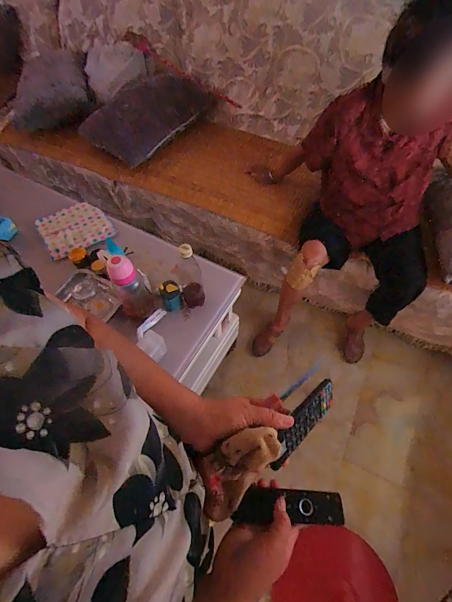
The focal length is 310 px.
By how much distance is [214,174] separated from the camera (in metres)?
1.434

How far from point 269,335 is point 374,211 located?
68.2 cm

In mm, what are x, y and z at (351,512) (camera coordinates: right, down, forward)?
(465, 788, 1140)

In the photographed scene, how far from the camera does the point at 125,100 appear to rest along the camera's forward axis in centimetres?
172.8

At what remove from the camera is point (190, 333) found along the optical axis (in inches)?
36.46

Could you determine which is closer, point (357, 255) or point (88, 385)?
point (88, 385)

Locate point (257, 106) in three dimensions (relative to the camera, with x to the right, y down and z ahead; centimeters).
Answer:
(16.2, -100.7, 158.4)

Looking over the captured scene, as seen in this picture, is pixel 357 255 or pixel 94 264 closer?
pixel 94 264

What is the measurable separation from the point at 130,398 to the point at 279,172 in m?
1.388

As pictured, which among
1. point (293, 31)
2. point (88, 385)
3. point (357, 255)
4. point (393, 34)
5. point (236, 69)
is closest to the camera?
point (88, 385)

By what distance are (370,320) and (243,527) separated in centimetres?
121.5

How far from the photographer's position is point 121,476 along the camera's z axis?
209 mm

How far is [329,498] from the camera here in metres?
0.403

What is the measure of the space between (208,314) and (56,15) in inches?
95.04

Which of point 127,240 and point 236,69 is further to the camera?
point 236,69

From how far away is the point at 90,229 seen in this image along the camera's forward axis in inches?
45.07

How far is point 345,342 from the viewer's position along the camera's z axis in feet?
4.684

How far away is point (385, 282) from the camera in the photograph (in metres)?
1.252

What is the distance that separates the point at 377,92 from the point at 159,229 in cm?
110.9

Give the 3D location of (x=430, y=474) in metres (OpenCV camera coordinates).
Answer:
(0.786, 0.669, 1.179)

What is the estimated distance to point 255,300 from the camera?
5.082 feet

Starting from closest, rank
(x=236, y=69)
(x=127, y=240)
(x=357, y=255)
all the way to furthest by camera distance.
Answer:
(x=127, y=240) < (x=357, y=255) < (x=236, y=69)

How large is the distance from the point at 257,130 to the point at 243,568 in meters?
1.833
